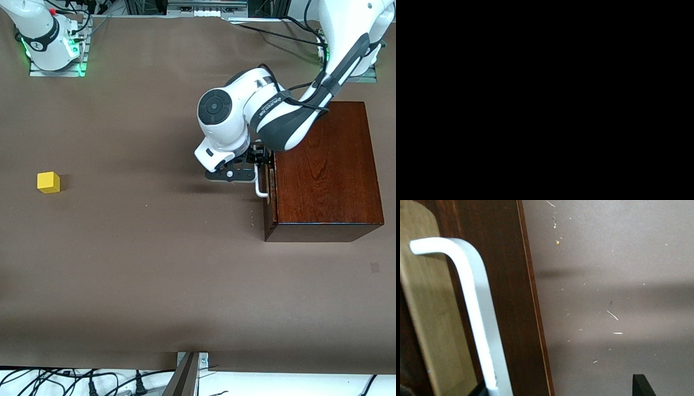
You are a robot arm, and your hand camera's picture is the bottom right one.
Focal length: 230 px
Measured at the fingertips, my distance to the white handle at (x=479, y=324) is 7.8 cm.
